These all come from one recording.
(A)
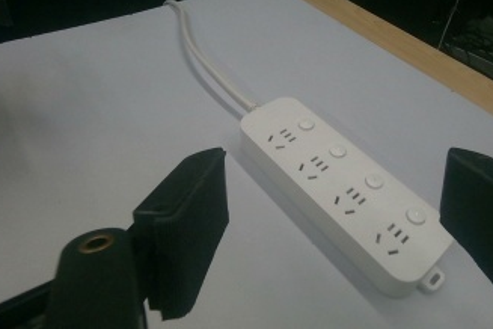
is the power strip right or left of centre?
right

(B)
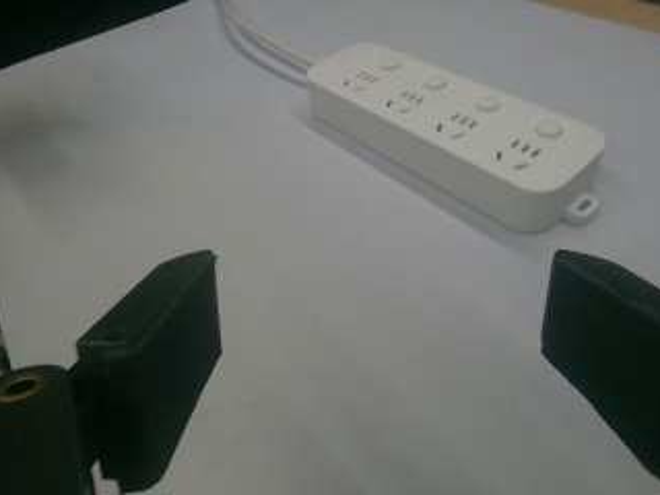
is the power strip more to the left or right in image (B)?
right

